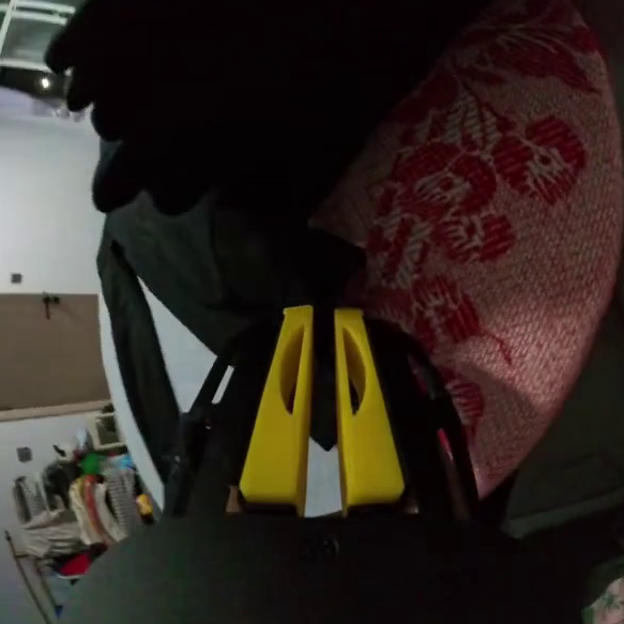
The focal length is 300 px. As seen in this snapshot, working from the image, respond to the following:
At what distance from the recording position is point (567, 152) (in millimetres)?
116

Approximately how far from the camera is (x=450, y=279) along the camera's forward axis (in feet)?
0.55

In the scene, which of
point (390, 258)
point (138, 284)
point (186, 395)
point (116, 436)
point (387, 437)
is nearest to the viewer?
point (387, 437)

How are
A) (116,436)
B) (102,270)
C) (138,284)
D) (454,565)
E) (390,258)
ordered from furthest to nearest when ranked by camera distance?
(116,436) > (102,270) > (138,284) > (390,258) > (454,565)

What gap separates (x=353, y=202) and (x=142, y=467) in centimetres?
78.0

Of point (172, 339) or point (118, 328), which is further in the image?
point (118, 328)

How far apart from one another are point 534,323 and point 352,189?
0.509ft

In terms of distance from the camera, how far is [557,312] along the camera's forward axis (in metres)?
0.12

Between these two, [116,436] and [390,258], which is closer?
[390,258]

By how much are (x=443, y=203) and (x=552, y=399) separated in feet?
0.43

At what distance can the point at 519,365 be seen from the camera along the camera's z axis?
138mm

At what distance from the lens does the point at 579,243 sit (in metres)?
0.12

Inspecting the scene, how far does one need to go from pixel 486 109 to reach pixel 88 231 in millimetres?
3558

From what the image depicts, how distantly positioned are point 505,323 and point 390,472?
12.5 centimetres

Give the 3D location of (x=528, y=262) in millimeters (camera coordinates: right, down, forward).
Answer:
(117, -28, 136)

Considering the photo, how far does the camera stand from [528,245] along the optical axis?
136mm

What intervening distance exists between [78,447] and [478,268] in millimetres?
2640

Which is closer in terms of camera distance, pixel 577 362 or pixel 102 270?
pixel 577 362

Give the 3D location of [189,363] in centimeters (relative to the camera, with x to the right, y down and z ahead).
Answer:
(-17.2, 7.1, 40.1)

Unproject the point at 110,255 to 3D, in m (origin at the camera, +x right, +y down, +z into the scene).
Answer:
(-0.560, -0.161, 0.728)

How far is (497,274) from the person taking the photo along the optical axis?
0.15 meters

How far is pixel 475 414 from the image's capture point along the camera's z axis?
0.15 meters

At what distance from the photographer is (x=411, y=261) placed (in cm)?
18.4
